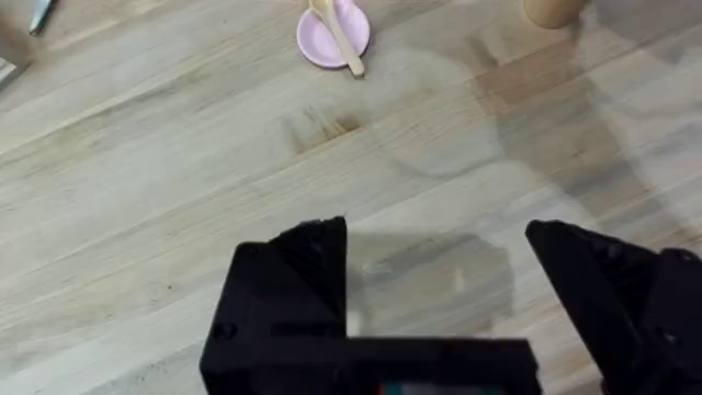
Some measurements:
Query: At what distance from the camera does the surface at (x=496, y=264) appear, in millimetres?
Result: About 405 mm
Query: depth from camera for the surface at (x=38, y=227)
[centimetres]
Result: About 43.1 cm
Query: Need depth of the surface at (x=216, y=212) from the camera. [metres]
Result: About 0.425 m
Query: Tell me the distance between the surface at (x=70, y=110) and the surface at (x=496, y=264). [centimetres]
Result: About 49.2 cm
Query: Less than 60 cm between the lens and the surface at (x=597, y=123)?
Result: Yep
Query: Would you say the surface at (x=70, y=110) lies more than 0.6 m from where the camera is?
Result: Nope
